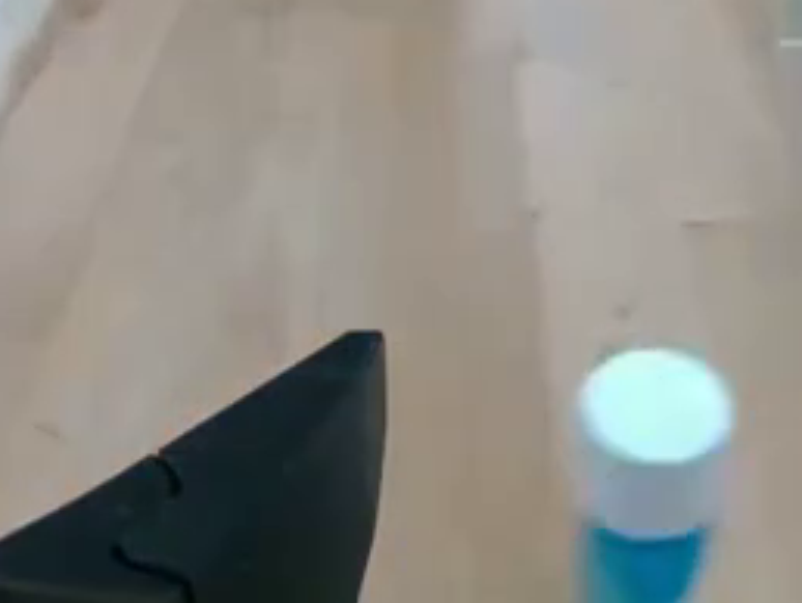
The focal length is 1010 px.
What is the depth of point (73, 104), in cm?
37.5
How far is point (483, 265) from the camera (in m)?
0.306
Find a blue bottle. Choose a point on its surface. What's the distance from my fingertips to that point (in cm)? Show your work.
Where the fingertips would meet: pixel (608, 368), depth ≈ 10.9 cm
Blue bottle: pixel (654, 408), depth ≈ 15.0 cm
Forward = object depth − fingertip depth = 15.0 − 10.9 = 4.1 cm
Right of the fingertips ≈ 1.1 cm
Down from the fingertips ≈ 1.3 cm
Straight-line distance = √(forward² + right² + down²) = √(4.1² + 1.1² + 1.3²) = 4.4 cm
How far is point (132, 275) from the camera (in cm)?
30.3
